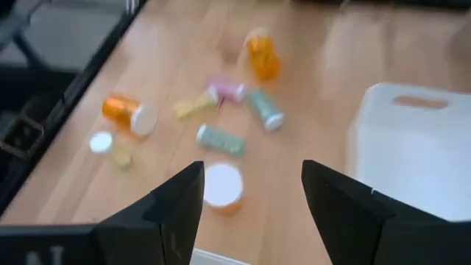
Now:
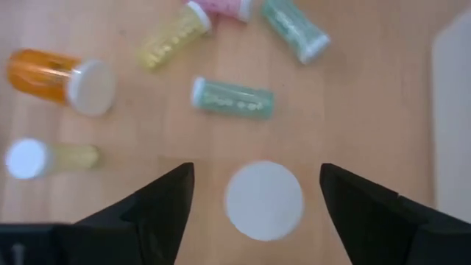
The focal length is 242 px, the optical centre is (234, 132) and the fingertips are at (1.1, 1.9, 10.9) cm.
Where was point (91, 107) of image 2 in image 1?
[139, 130]
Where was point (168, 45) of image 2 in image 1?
[191, 108]
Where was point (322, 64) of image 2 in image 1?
[280, 132]
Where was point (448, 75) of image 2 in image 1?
[353, 150]
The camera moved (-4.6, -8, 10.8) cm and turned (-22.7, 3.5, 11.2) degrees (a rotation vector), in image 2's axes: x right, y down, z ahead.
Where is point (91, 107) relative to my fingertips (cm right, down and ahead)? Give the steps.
Same point in image 1: (139, 130)
Lens distortion: small
Corrected for the turn = (139, 130) rotated by (22.7, -3.5, -11.2) degrees = (105, 51)
Shift in y = 51 - 107 = -56 px
Pixels from centre = 51 - 132 = -81 px
Depth = (focal length × move down - pixels from centre × move ahead) / shift = (242 × (-8) - (-81) × 10.8) / (-56) = (-1936 - (-874.8)) / (-56) = -1061.2 / (-56) = 18.9 cm
Right of the camera = (x - centre x) × depth / focal length = (91 - 234) × 18.9 / 242 = -11.2 cm
Down from the camera = (y - centre y) × depth / focal length = (107 - 132) × 18.9 / 242 = -2.0 cm
From the fingertips = (right, down, depth) - fingertips = (-11.2, -2.0, 18.9) - (1.1, 1.9, 10.9) = (-12.3, -3.9, 8.0) cm
If I closed now, would that point be between the fingertips? no
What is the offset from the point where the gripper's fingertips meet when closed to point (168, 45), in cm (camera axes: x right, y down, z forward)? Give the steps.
Same point in image 1: (191, 108)
Lens distortion: small
Corrected for the turn = (191, 108) rotated by (22.7, -3.5, -11.2) degrees = (154, 13)
Shift in y = 13 - 45 = -32 px
Pixels from centre = 13 - 132 = -119 px
Depth = (focal length × move down - pixels from centre × move ahead) / shift = (242 × (-8) - (-119) × 10.8) / (-32) = (-1936 - (-1285.2)) / (-32) = -650.8 / (-32) = 20.3 cm
Right of the camera = (x - centre x) × depth / focal length = (168 - 234) × 20.3 / 242 = -5.5 cm
Down from the camera = (y - centre y) × depth / focal length = (45 - 132) × 20.3 / 242 = -7.3 cm
From the fingertips = (right, down, depth) - fingertips = (-5.5, -7.3, 20.3) - (1.1, 1.9, 10.9) = (-6.6, -9.2, 9.4) cm
If I closed now, would that point be between the fingertips? no
